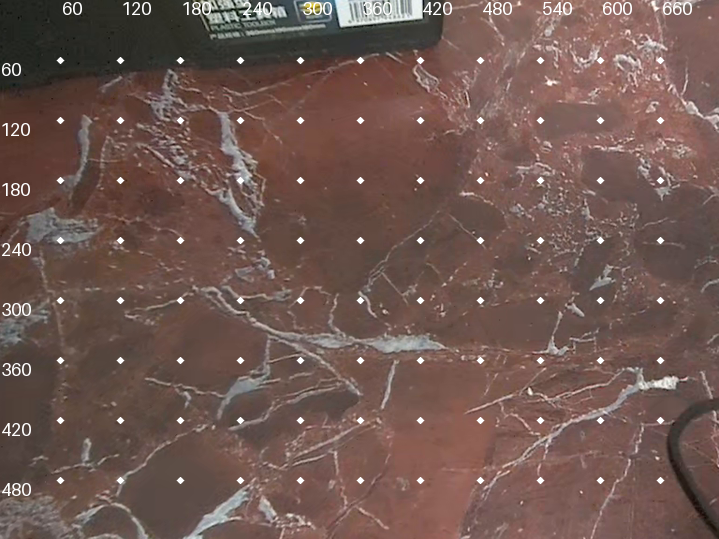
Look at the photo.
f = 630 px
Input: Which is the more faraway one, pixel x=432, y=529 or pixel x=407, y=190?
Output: pixel x=407, y=190
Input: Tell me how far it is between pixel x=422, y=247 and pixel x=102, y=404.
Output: 15.4 cm
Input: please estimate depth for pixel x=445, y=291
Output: 30.9 cm
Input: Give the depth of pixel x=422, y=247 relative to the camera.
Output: 31.8 cm
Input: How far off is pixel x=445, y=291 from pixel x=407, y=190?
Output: 5.5 cm
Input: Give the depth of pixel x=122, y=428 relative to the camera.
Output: 30.6 cm
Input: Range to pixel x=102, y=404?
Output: 31.0 cm
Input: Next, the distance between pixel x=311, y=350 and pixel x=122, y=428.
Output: 8.3 cm
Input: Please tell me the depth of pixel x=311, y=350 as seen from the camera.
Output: 30.7 cm
